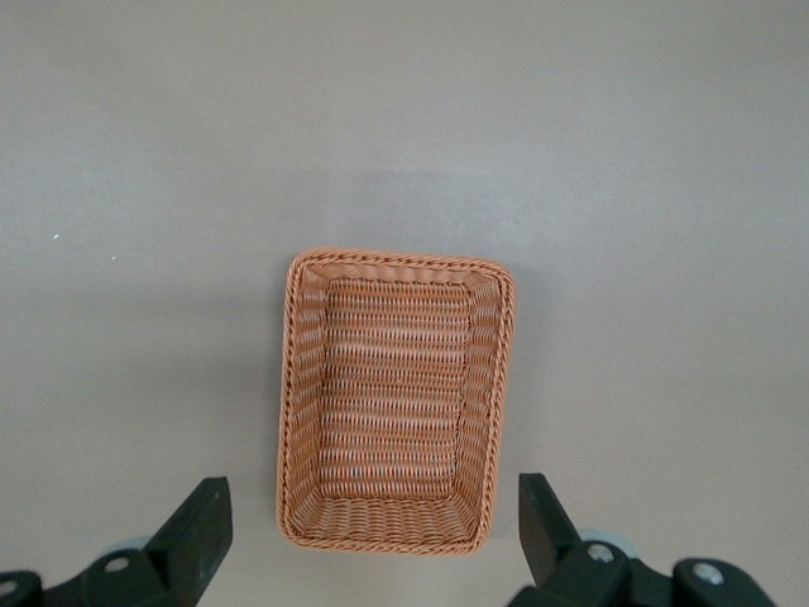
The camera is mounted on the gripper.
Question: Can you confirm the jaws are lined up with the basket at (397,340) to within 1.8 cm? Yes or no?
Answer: No

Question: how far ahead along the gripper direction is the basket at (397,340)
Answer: The basket at (397,340): 42.1 cm.

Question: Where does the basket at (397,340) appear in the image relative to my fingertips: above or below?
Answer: In the image, the basket at (397,340) is above the fingertips.

